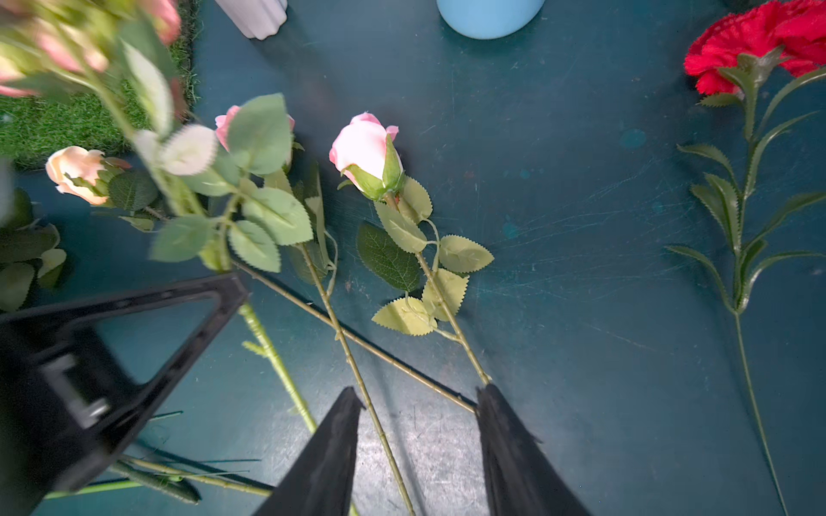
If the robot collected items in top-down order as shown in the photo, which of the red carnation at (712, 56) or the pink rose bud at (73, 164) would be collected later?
The pink rose bud.
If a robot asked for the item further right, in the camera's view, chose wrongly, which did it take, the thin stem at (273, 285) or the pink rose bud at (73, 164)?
The pink rose bud.
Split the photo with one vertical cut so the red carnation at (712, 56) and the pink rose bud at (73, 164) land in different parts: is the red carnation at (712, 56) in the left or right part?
Right.
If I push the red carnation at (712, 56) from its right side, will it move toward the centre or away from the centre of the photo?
Toward the centre.
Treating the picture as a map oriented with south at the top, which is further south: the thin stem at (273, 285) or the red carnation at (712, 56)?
The red carnation.
